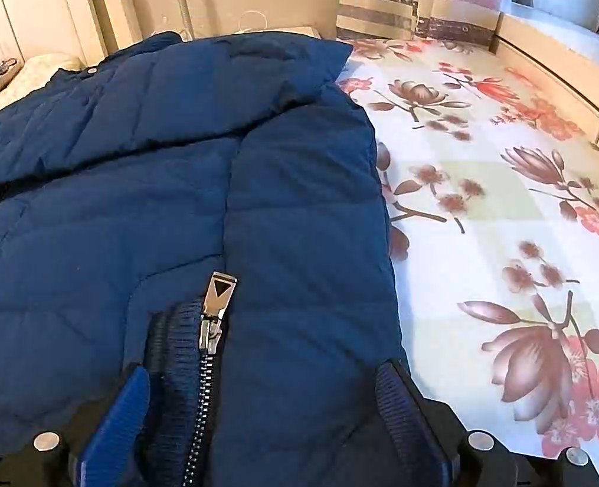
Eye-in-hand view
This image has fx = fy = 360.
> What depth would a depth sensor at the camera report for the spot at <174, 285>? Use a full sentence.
The spot at <174, 285> is at a depth of 134 millimeters.
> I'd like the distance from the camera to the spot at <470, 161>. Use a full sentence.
The spot at <470, 161> sits 208 millimeters from the camera.
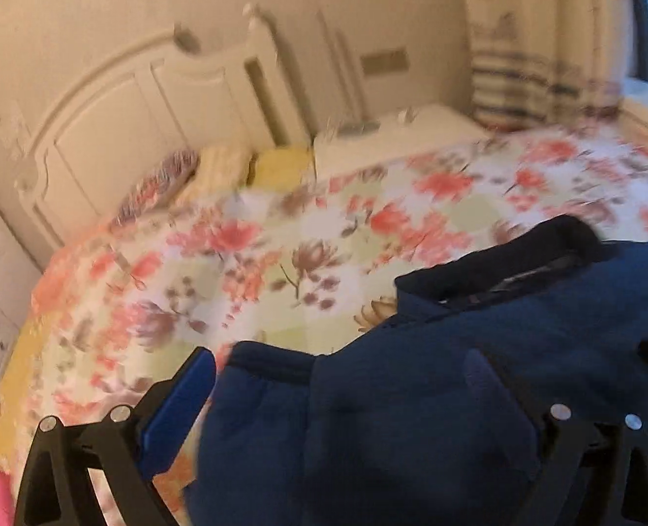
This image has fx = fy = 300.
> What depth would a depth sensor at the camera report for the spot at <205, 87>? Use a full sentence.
The spot at <205, 87> is at a depth of 916 millimeters.
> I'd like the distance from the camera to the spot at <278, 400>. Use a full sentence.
The spot at <278, 400> sits 179 millimeters from the camera.
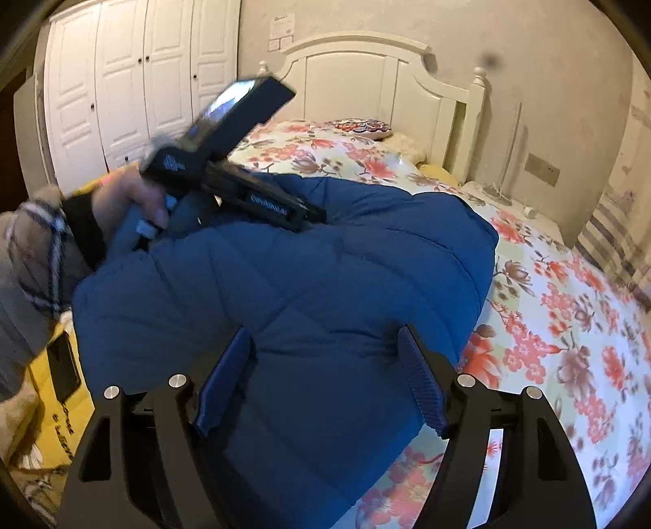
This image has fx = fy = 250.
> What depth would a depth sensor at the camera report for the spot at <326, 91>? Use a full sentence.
The spot at <326, 91> is at a depth of 1261 millimeters.
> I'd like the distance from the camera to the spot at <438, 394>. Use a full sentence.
The spot at <438, 394> sits 70 millimeters from the camera.
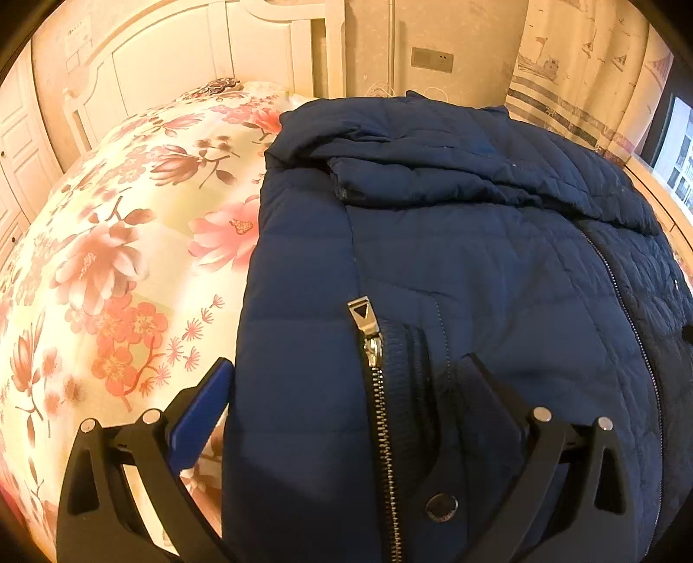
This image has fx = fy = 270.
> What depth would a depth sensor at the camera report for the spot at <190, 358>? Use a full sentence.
The spot at <190, 358> is at a depth of 124 millimeters.
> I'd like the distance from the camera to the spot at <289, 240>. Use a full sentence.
The spot at <289, 240> sits 160 millimeters from the camera.
